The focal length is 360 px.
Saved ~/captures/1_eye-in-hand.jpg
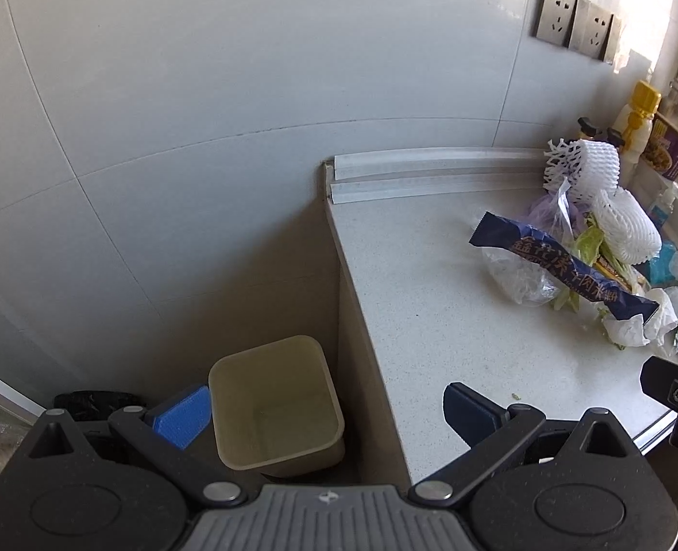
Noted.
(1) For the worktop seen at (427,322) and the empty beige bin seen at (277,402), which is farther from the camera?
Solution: The empty beige bin
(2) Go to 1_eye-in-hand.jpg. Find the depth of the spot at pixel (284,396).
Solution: 75.4cm
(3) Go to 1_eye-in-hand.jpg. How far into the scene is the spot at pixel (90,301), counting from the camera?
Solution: 54.3cm
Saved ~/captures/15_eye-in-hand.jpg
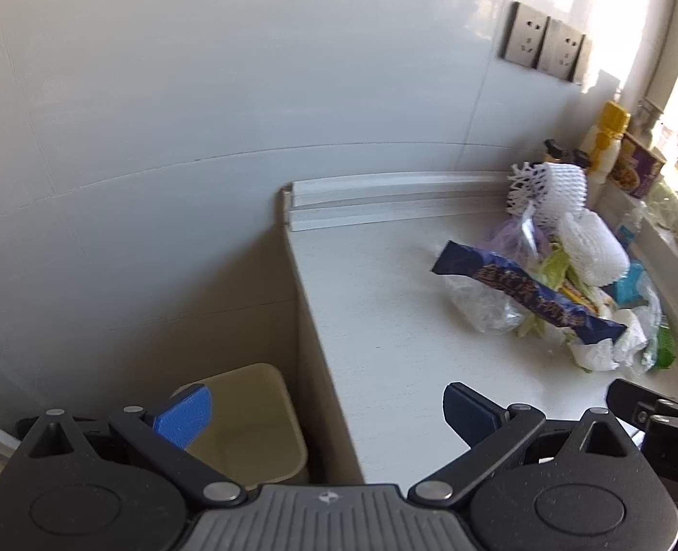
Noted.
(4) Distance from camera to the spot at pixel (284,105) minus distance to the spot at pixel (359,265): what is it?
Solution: -7.6cm
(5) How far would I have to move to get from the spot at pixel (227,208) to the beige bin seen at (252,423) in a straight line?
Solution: 49.0cm
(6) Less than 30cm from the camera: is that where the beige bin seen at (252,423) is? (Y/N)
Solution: N
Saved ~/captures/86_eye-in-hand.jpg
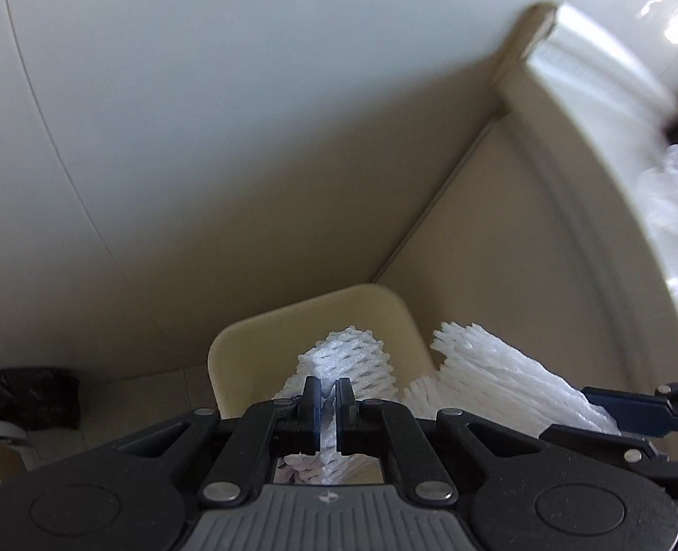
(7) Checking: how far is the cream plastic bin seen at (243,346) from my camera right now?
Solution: 37.4cm
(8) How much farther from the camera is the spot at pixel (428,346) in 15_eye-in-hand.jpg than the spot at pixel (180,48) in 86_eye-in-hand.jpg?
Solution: 21.7cm
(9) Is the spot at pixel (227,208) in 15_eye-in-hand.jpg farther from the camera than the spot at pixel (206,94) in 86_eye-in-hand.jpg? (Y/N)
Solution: Y
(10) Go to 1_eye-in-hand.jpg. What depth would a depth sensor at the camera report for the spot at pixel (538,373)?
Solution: 33.3cm
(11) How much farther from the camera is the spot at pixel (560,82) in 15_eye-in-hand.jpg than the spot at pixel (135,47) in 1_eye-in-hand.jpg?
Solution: 14.0cm
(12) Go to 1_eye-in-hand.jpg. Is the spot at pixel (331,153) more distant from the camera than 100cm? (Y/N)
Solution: N
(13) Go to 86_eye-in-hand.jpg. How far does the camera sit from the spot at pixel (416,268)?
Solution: 44.5cm
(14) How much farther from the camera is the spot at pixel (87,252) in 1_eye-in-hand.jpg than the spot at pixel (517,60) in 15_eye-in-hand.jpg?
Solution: 8.9cm
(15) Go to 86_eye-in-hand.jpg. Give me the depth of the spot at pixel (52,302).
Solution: 31.5cm
